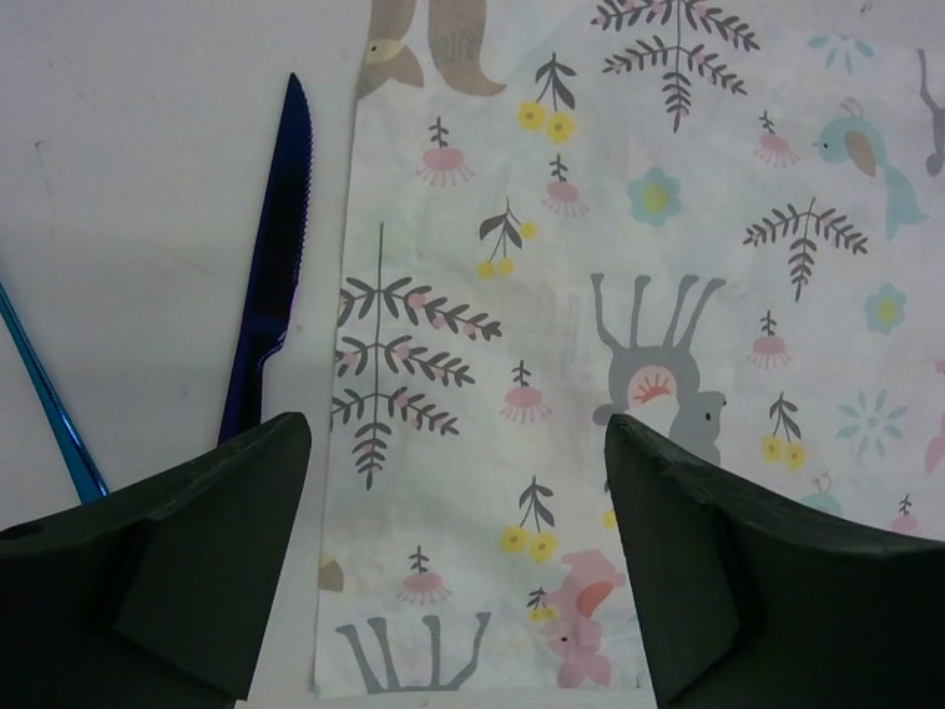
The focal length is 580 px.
the dark blue knife lateral side: Left.
fingertips → the thin light-blue utensil: 19.2cm.
